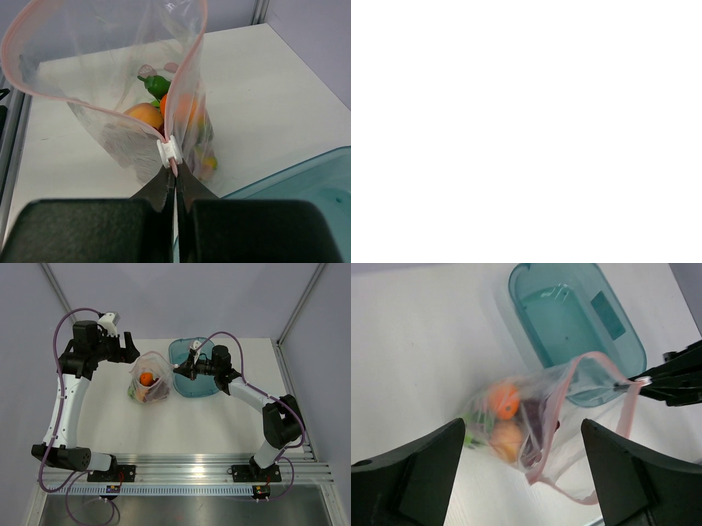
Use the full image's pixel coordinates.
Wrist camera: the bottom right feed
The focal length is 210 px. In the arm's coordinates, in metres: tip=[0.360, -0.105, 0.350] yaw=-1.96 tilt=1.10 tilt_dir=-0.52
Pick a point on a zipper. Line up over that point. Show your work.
Zipper: pixel (627, 412)
Going straight down, the gripper lands at: (492, 435)
Offset right in the picture ≈ 0.149 m
Offset up in the picture ≈ 0.026 m
Picture right, in the arm's axes = (cos(yaw), sin(yaw)) = (cos(-1.96), sin(-1.96)) = (-0.379, -0.925)
Picture up, in the arm's axes = (-sin(yaw), cos(yaw)) = (0.925, -0.379)
Move = offset right × picture right + offset up × picture up = 0.149 × (-0.379, -0.925) + 0.026 × (0.925, -0.379) = (-0.032, -0.148) m
Target = tip + move = (0.360, -0.105) + (-0.032, -0.148) = (0.328, -0.253) m
Length of the move = √((-0.032)² + (-0.148)²) = 0.151 m
Lined up already (within 0.02 m)? 0.151 ≥ 0.02, so no
